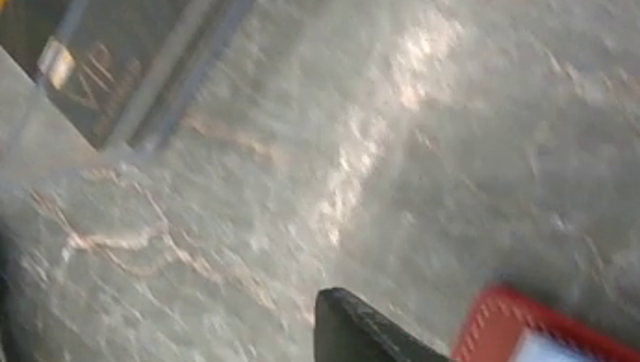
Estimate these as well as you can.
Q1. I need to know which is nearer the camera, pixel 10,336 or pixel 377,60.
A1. Pixel 377,60 is the nearer one.

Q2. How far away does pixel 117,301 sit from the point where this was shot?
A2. The camera is 0.243 meters from pixel 117,301.

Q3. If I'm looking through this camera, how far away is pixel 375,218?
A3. Roughly 0.199 meters.

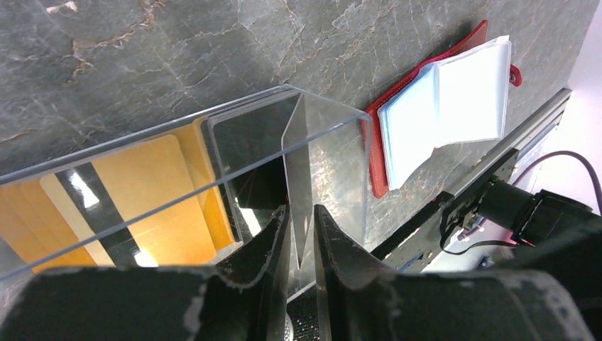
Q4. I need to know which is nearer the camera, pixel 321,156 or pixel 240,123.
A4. Pixel 240,123 is the nearer one.

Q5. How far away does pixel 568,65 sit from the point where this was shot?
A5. The camera is 0.505 meters from pixel 568,65.

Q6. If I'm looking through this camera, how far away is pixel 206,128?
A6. Roughly 0.158 meters.

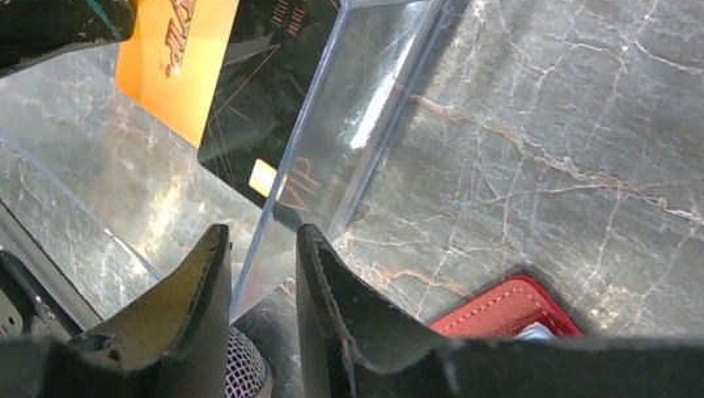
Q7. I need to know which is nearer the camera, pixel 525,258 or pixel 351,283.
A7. Pixel 351,283 is the nearer one.

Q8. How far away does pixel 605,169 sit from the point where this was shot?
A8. The camera is 0.149 meters from pixel 605,169.

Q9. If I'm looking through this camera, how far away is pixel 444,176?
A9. Roughly 0.170 meters.

